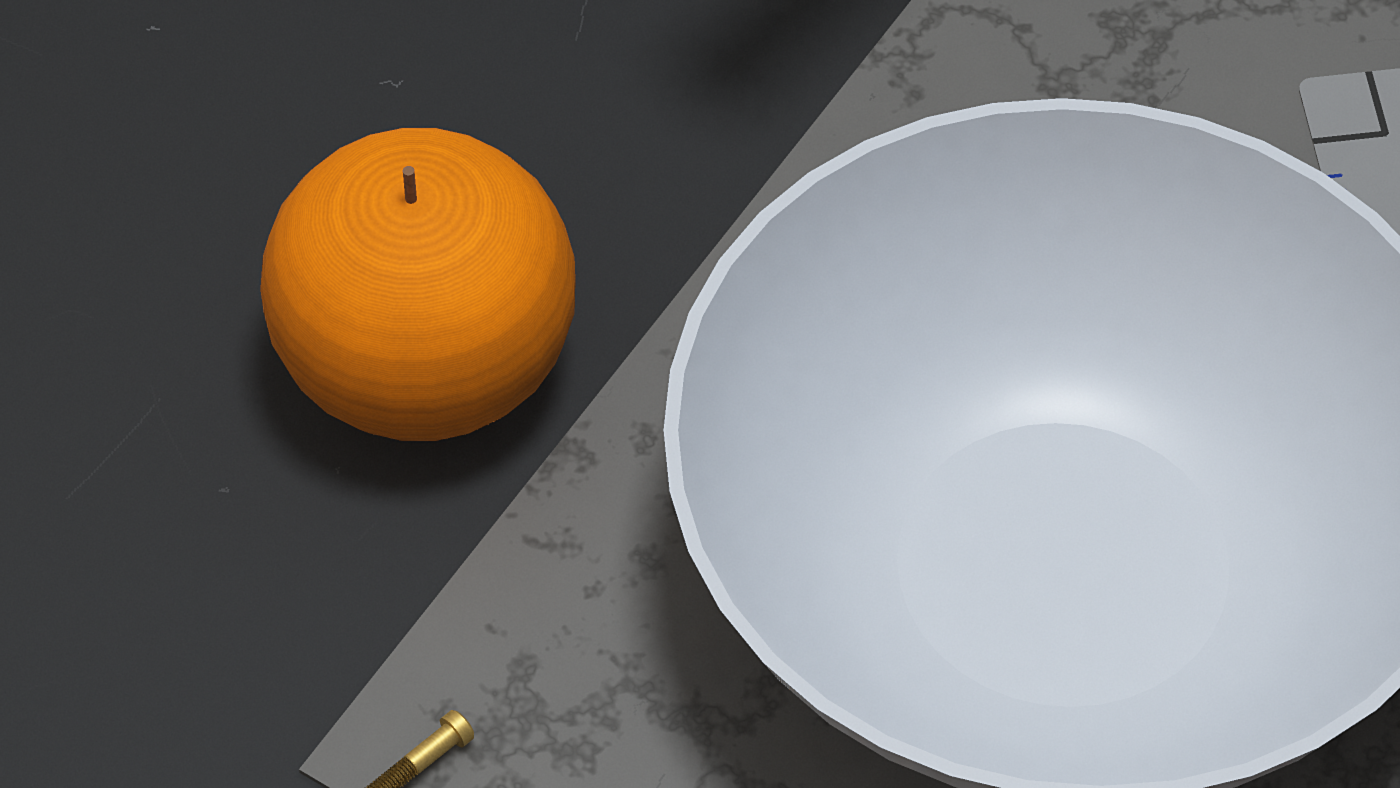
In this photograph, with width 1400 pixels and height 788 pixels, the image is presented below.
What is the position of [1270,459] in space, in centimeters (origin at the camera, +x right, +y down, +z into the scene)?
(12.5, 1.4, 95.2)

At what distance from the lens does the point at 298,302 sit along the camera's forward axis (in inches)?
36.56

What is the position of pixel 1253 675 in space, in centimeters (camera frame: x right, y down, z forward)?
(11.7, 6.0, 92.4)

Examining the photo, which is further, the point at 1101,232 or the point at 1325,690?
the point at 1101,232

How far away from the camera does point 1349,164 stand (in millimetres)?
1007

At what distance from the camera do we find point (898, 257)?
0.956 m

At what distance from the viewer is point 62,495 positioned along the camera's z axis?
960 mm

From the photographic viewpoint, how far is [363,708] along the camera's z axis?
92.8cm

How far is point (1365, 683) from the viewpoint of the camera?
2.913 ft

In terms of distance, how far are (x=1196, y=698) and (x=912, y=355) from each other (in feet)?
0.331

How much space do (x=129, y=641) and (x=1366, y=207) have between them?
0.282m

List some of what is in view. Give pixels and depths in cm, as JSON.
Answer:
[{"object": "bowl", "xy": [1055, 448], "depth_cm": 96.0}]

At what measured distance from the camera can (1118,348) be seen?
0.966 metres

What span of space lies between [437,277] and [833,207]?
8.9 centimetres

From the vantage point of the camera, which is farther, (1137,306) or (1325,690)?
(1137,306)

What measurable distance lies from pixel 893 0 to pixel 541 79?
3.41 inches

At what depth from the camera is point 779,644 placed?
2.949 feet
